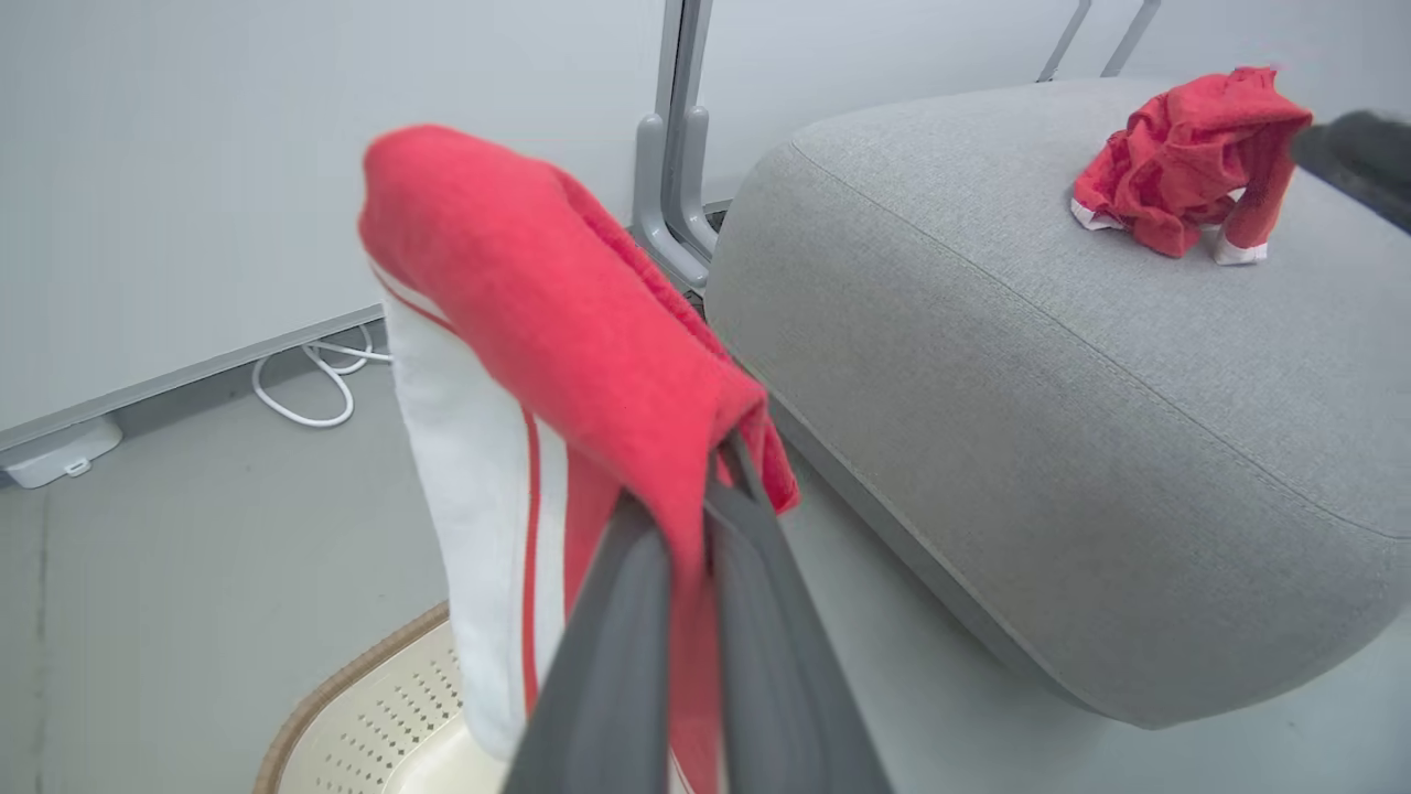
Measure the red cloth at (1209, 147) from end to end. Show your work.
True size ≈ 12.9 cm
Endpoints: (1149, 246), (1257, 69)
Size in pixels = √((1257 - 1149)² + (246 - 69)²) = 207 px
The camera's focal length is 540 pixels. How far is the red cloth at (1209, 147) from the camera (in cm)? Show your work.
Depth = focal length × true size / size in pixels = 540 × 12.9 / 207 = 33.7 cm
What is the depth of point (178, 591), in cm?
45.8
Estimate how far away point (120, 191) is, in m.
0.408
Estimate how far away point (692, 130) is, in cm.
75.9
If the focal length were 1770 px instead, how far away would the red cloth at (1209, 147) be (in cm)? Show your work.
Depth = focal length × true size / size in pixels = 1770 × 12.9 / 207 = 110.3 cm
